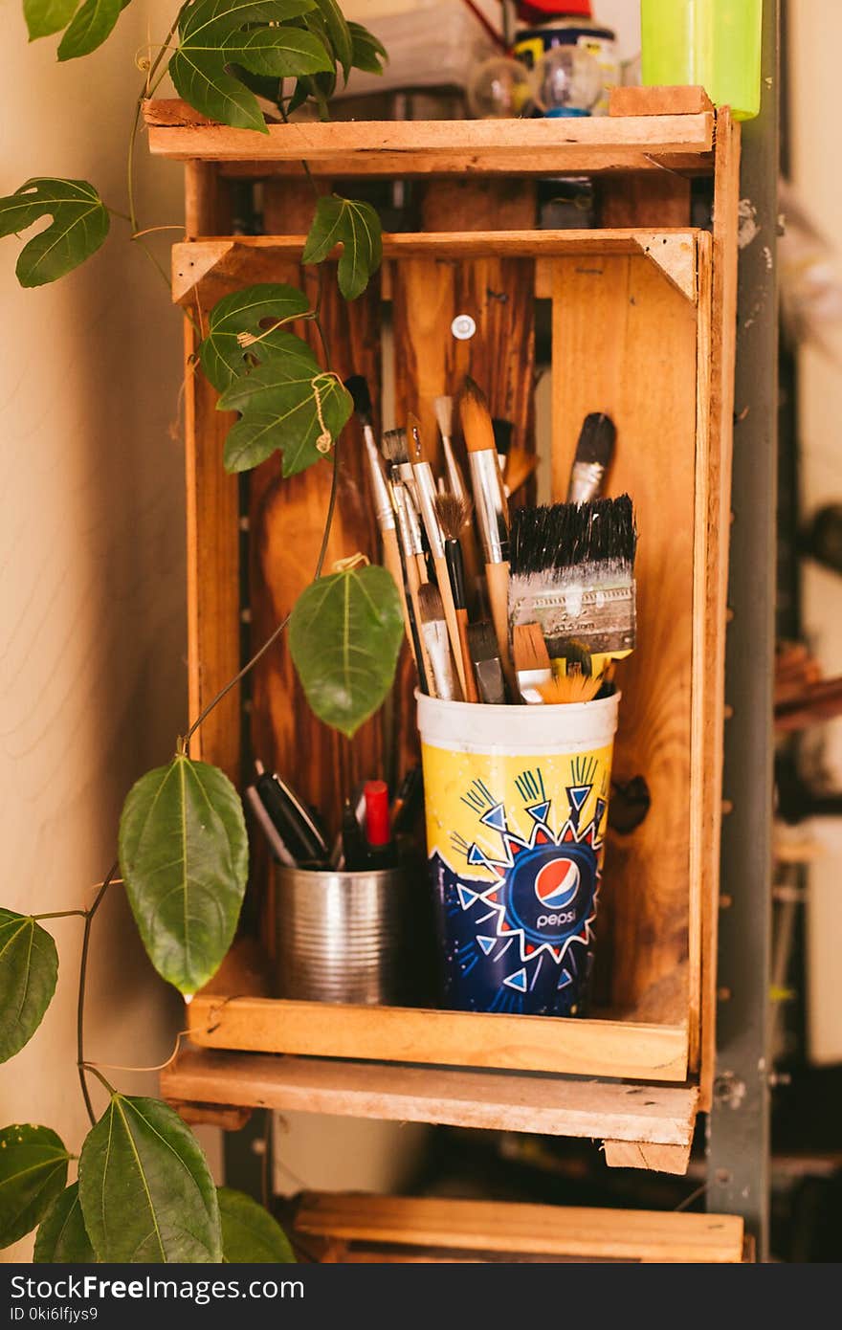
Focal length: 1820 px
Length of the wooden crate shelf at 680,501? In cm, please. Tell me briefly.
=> My estimate is 58.4 cm.
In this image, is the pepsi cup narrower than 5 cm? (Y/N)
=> N
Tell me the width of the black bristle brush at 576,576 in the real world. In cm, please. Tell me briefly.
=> About 6.8 cm across.
